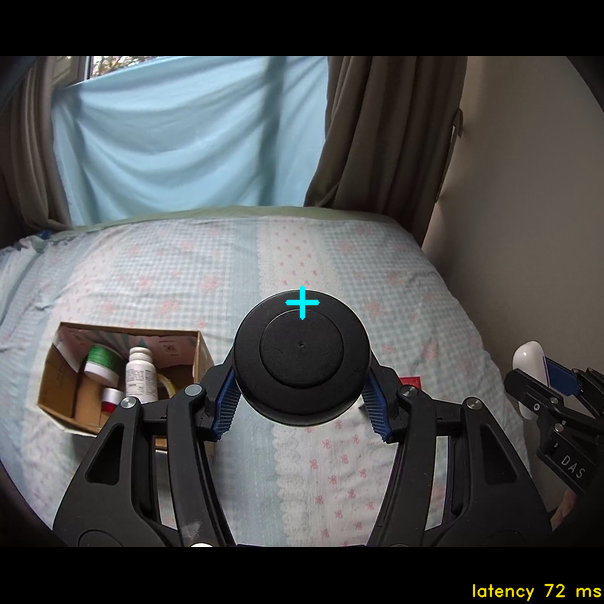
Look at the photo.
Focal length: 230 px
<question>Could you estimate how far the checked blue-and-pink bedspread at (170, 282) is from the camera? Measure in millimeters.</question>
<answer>roughly 470 millimeters</answer>
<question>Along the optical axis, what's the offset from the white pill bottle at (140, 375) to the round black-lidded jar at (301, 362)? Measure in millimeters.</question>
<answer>roughly -176 millimeters</answer>
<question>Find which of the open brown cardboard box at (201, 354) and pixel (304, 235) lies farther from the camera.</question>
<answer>pixel (304, 235)</answer>
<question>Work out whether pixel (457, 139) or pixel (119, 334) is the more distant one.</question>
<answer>pixel (457, 139)</answer>
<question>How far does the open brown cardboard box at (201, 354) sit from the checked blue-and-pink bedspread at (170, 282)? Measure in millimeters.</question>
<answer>roughly 266 millimeters</answer>
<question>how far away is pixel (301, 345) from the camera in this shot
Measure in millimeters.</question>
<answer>roughly 71 millimeters</answer>
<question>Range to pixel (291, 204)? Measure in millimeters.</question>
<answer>roughly 978 millimeters</answer>
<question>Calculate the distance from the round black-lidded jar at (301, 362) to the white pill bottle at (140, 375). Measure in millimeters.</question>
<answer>roughly 298 millimeters</answer>
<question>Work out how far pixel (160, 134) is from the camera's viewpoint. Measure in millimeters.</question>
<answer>roughly 639 millimeters</answer>
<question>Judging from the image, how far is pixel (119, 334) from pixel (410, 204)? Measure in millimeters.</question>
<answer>roughly 973 millimeters</answer>
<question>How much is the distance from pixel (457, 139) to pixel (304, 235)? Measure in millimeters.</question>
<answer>roughly 682 millimeters</answer>
